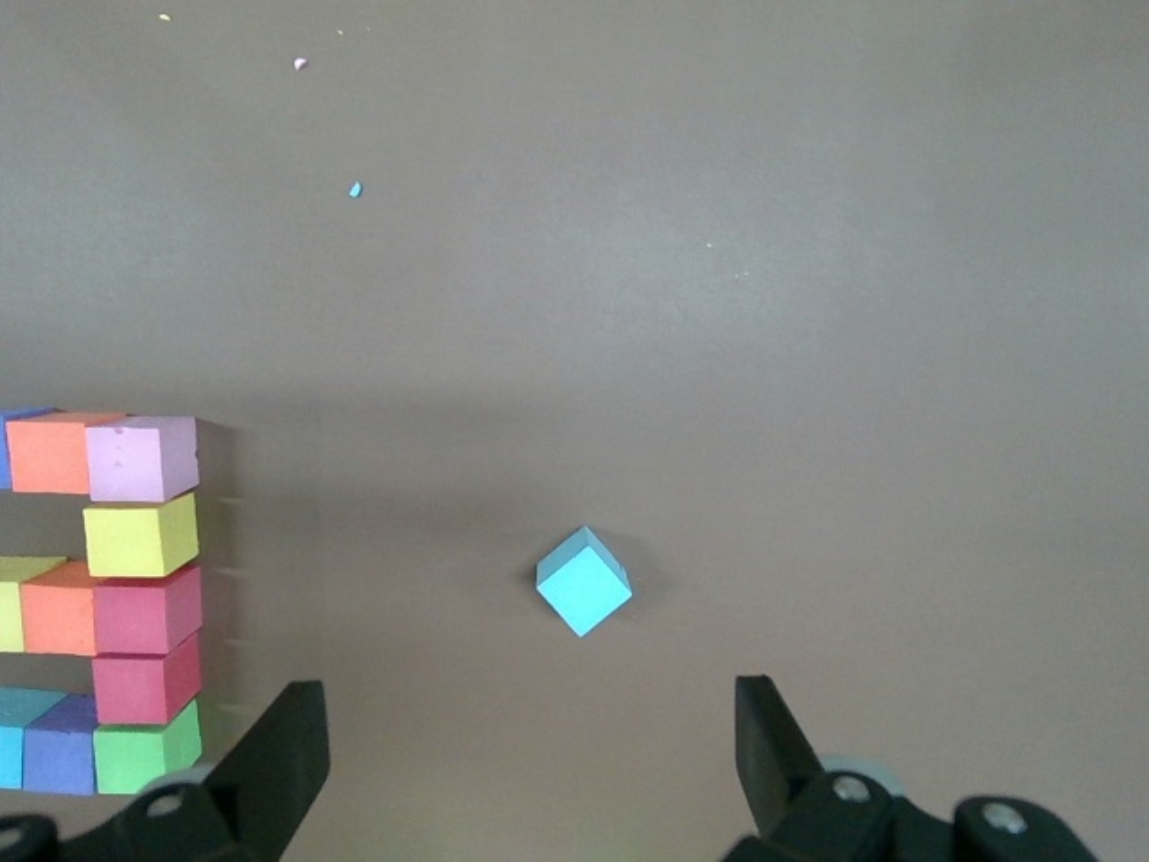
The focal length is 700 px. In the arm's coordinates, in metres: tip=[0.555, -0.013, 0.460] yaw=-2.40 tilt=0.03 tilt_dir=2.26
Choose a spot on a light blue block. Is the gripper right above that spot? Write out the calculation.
Light blue block: at (580, 579)
Spot straight below the gripper: (562, 423)
Error right in the picture ≈ 0.015 m
Error up in the picture ≈ -0.124 m
Picture right, in the arm's axes = (cos(yaw), sin(yaw)) = (cos(-2.40), sin(-2.40)) = (-0.737, -0.675)
Picture up, in the arm's axes = (-sin(yaw), cos(yaw)) = (0.675, -0.737)
Move = error right × picture right + error up × picture up = 0.015 × (-0.737, -0.675) + (-0.124) × (0.675, -0.737) = (-0.095, 0.081) m
Goal = tip + move = (0.555, -0.013) + (-0.095, 0.081) = (0.460, 0.068) m
Distance to move = √((-0.095)² + 0.081²) = 0.125 m
Lined up (within 0.02 m)? 0.125 ≥ 0.02, so no
